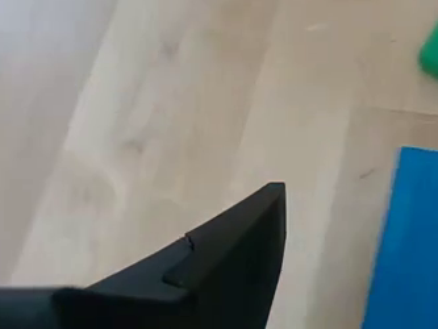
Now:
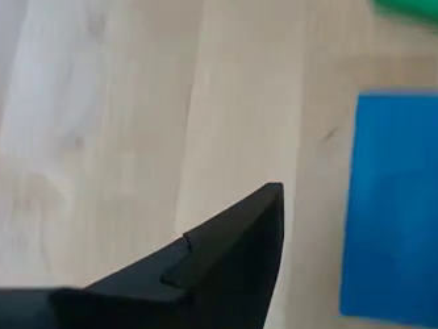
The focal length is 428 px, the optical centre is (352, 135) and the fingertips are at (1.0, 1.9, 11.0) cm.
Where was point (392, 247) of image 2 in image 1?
[416, 288]
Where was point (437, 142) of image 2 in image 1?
out of view
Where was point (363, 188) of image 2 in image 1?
[395, 233]
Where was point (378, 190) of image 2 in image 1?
[409, 234]
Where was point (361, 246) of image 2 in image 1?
[386, 282]
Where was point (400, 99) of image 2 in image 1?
out of view
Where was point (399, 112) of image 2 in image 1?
[435, 169]
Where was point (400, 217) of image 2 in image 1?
[426, 262]
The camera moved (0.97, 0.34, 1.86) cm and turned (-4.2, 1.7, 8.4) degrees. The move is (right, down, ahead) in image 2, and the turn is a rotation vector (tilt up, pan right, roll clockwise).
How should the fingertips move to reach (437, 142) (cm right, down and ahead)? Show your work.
Same point in image 1: out of view, so can't triangulate
Depth by eye ≈ 11.6 cm
Right of the camera = (x − centre x) × depth / focal length = (437 − 352) × 11.6 / 428 = 2.3 cm
Down from the camera = (y − centre y) × depth / focal length = (142 − 135) × 11.6 / 428 = 0.2 cm
From the fingertips = (right, down, depth) − fingertips = (2.3, 0.2, 11.6) − (1.0, 1.9, 11.0) = (1.3, -1.7, 0.6) cm
Between the fingers? maybe
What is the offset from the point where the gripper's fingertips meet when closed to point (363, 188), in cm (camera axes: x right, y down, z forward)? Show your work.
Same point in image 1: (395, 233)
Lens distortion: small
With the camera's turn undone = (395, 233) rotated by (4.2, -1.7, -8.4) degrees = (393, 194)
Parallax in x = 393 − 363 = 30 px
Pixels from centre = 393 − 352 = 41 px
Depth = (focal length × move right − pixels from centre × move ahead) / parallax = (428 × 0.97 − 41 × 1.86) / 30 = (415.16 − 76.26) / 30 = 338.9 / 30 = 11.3 cm
Right of the camera = (x − centre x) × depth / focal length = (363 − 352) × 11.3 / 428 = 0.3 cm
Down from the camera = (y − centre y) × depth / focal length = (188 − 135) × 11.3 / 428 = 1.4 cm
From the fingertips = (right, down, depth) − fingertips = (0.3, 1.4, 11.3) − (1.0, 1.9, 11.0) = (-0.7, -0.5, 0.3) cm
Between the fingers? yes
